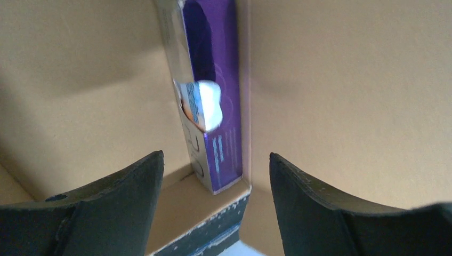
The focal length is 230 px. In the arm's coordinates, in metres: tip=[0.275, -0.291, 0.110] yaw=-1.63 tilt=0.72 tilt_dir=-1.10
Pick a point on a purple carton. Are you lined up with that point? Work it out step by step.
Purple carton: pixel (198, 21)
Spot straight below the gripper: (158, 105)
Offset right in the image ≈ 0.018 m
Offset up in the image ≈ 0.074 m
Image right, in the arm's axes = (cos(yaw), sin(yaw)) = (cos(-1.63), sin(-1.63)) = (-0.059, -0.998)
Image up, in the arm's axes = (-sin(yaw), cos(yaw)) = (0.998, -0.059)
Move = offset right * image right + offset up * image up = 0.018 * (-0.059, -0.998) + 0.074 * (0.998, -0.059) = (0.073, -0.022) m
New position = tip + move = (0.275, -0.291) + (0.073, -0.022) = (0.348, -0.313) m
Distance to move = sqrt(0.073^2 + (-0.022)^2) = 0.076 m
Lined up (within 0.02 m)? 0.076 >= 0.02, so no
